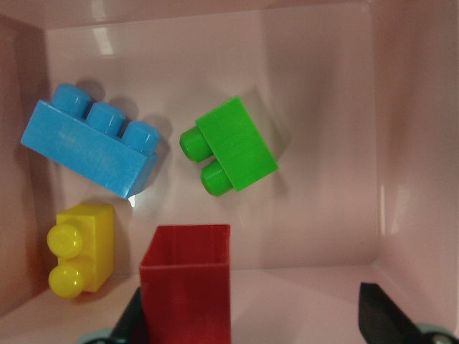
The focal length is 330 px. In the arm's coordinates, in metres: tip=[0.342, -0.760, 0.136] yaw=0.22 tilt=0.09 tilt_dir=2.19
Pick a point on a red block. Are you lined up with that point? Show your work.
Red block: pixel (176, 314)
Spot straight below the gripper: (250, 232)
Gap right in the picture ≈ -0.030 m
Gap up in the picture ≈ 0.007 m (measured parallel to the ground, though from here the point appears below the landing spot)
Picture right, in the arm's axes = (cos(yaw), sin(yaw)) = (cos(0.22), sin(0.22)) = (0.976, 0.218)
Picture up, in the arm's axes = (-sin(yaw), cos(yaw)) = (-0.218, 0.976)
Move = gap right · picture right + gap up · picture up = -0.030 · (0.976, 0.218) + 0.007 · (-0.218, 0.976) = (-0.031, 0.000) m
Target = tip + move = (0.342, -0.760) + (-0.031, 0.000) = (0.311, -0.760) m
Length of the move = √((-0.031)² + 0.000²) = 0.031 m
Lined up (within 0.02 m)? 0.031 ≥ 0.02, so no
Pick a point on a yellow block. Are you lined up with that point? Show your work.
Yellow block: pixel (80, 239)
Spot straight below the gripper: (250, 232)
Gap right in the picture ≈ -0.124 m
Gap up in the picture ≈ 0.008 m (measured parallel to the ground, though from here the point appears below the landing spot)
Picture right, in the arm's axes = (cos(yaw), sin(yaw)) = (cos(0.22), sin(0.22)) = (0.976, 0.218)
Picture up, in the arm's axes = (-sin(yaw), cos(yaw)) = (-0.218, 0.976)
Move = gap right · picture right + gap up · picture up = -0.124 · (0.976, 0.218) + 0.008 · (-0.218, 0.976) = (-0.123, -0.019) m
Target = tip + move = (0.342, -0.760) + (-0.123, -0.019) = (0.219, -0.779) m
Length of the move = √((-0.123)² + (-0.019)²) = 0.124 m
Lined up (within 0.02 m)? 0.124 ≥ 0.02, so no
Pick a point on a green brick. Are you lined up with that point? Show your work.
Green brick: pixel (225, 132)
Spot straight below the gripper: (250, 232)
Gap right in the picture ≈ -0.018 m
Gap up in the picture ≈ 0.084 m
Picture right, in the arm's axes = (cos(yaw), sin(yaw)) = (cos(0.22), sin(0.22)) = (0.976, 0.218)
Picture up, in the arm's axes = (-sin(yaw), cos(yaw)) = (-0.218, 0.976)
Move = gap right · picture right + gap up · picture up = -0.018 · (0.976, 0.218) + 0.084 · (-0.218, 0.976) = (-0.036, 0.078) m
Target = tip + move = (0.342, -0.760) + (-0.036, 0.078) = (0.306, -0.682) m
Length of the move = √((-0.036)² + 0.078²) = 0.086 m
Lined up (within 0.02 m)? 0.086 ≥ 0.02, so no
